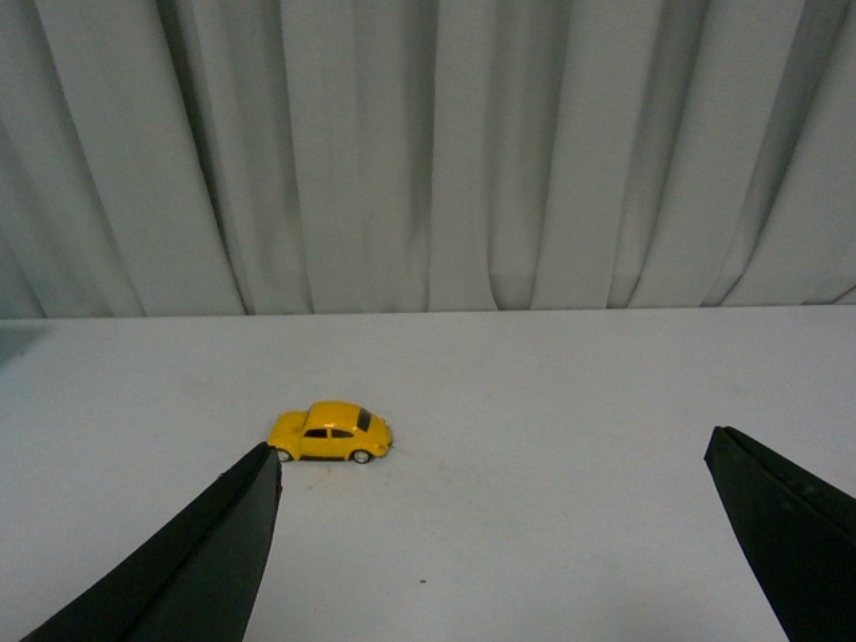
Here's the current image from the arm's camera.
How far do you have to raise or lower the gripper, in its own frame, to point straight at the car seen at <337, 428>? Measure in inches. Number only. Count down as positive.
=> 8.0
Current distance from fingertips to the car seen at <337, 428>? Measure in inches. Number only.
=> 12.8
